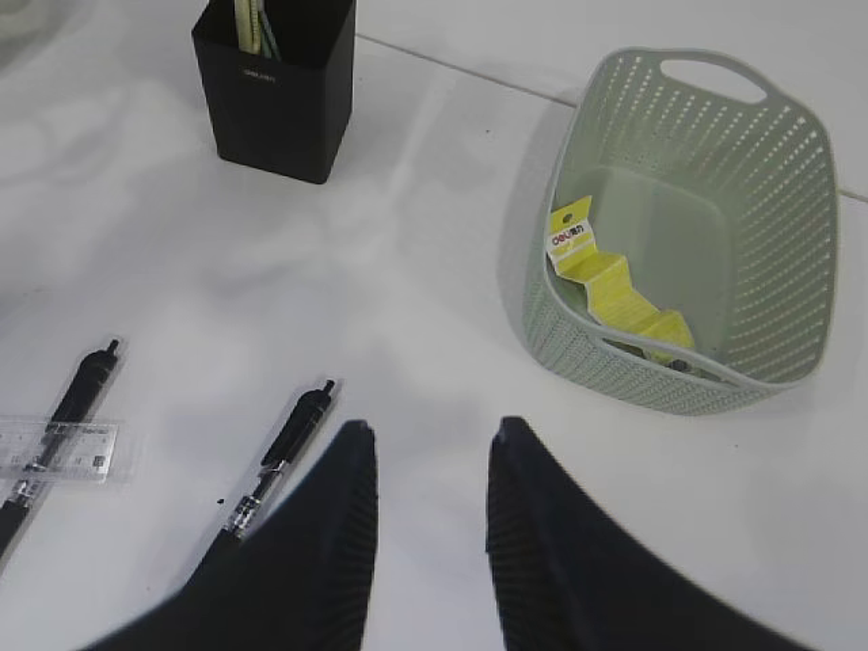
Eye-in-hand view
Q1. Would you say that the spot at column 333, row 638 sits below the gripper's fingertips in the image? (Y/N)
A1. Y

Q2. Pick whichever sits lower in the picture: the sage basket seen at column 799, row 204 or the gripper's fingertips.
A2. the gripper's fingertips

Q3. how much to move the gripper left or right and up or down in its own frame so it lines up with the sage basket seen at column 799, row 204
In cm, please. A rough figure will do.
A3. right 23 / down 4

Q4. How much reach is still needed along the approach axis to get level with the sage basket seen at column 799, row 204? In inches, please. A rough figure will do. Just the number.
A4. 12

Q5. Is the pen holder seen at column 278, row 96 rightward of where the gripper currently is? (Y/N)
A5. N

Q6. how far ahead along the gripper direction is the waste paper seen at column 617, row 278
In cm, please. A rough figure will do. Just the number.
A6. 29

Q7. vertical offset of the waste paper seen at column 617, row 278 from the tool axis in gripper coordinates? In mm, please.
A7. down 91

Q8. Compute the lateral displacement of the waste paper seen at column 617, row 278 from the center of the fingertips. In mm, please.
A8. right 125

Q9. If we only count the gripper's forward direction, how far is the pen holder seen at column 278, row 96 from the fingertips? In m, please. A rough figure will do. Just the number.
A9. 0.30

